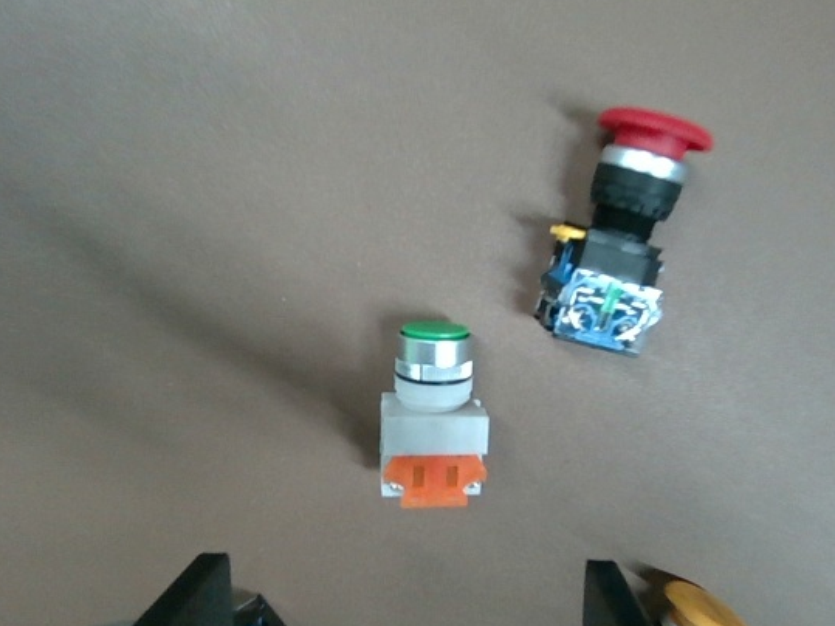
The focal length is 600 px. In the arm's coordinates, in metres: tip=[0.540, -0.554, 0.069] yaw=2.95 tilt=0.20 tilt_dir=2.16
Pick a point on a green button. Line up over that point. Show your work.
Green button: pixel (432, 329)
Spot straight below the gripper: (398, 516)
Gap right in the picture ≈ 0.015 m
Gap up in the picture ≈ 0.064 m
Picture right, in the arm's axes = (cos(yaw), sin(yaw)) = (cos(2.95), sin(2.95)) = (-0.982, 0.190)
Picture up, in the arm's axes = (-sin(yaw), cos(yaw)) = (-0.190, -0.982)
Move = gap right × picture right + gap up × picture up = 0.015 × (-0.982, 0.190) + 0.064 × (-0.190, -0.982) = (-0.027, -0.060) m
Goal = tip + move = (0.540, -0.554) + (-0.027, -0.060) = (0.513, -0.614) m
Distance to move = √((-0.027)² + (-0.060)²) = 0.066 m
Already lined up (within 0.02 m)? 0.066 ≥ 0.02, so no
